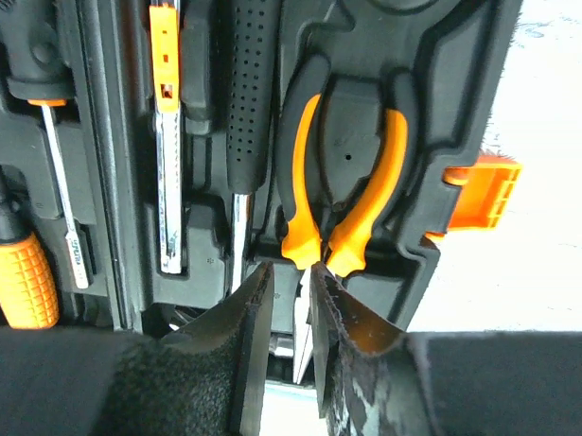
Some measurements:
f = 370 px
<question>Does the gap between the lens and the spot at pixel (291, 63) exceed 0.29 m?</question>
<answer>Nope</answer>
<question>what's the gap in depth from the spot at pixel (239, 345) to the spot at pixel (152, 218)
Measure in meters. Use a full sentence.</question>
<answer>Seen from the camera, the spot at pixel (152, 218) lies further off than the spot at pixel (239, 345) by about 0.113 m.</answer>
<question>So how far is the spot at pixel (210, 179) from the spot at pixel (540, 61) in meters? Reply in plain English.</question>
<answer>Straight-line distance, the spot at pixel (210, 179) to the spot at pixel (540, 61): 0.160 m.</answer>
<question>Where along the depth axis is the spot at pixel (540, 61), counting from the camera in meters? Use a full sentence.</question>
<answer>From the look of it, the spot at pixel (540, 61) is 0.160 m from the camera.</answer>
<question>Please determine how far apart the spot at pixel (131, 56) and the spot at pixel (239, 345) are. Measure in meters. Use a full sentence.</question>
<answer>The estimated distance from the spot at pixel (239, 345) to the spot at pixel (131, 56) is 0.126 m.</answer>
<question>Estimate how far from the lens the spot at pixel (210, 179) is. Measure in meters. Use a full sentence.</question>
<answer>The distance from the camera to the spot at pixel (210, 179) is 0.189 m.</answer>
